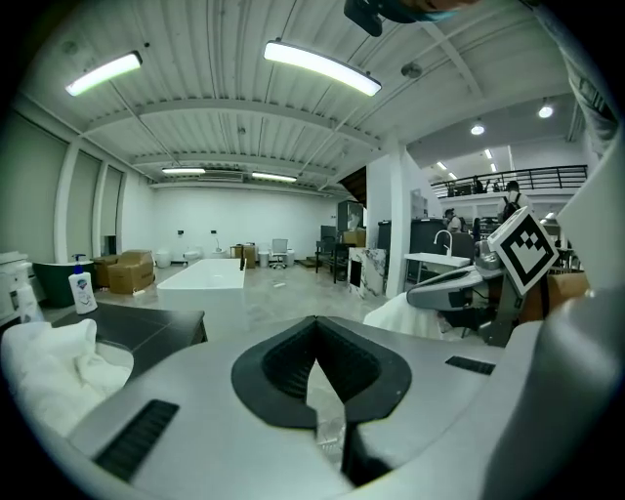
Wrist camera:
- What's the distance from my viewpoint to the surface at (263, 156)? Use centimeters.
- 316.3 cm
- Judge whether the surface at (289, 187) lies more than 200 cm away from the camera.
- yes
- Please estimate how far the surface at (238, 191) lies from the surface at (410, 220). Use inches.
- 188.1 in
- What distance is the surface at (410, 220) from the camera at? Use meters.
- 2.164 m
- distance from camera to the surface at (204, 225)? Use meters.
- 4.050 m
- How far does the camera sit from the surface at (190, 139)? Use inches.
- 80.7 in
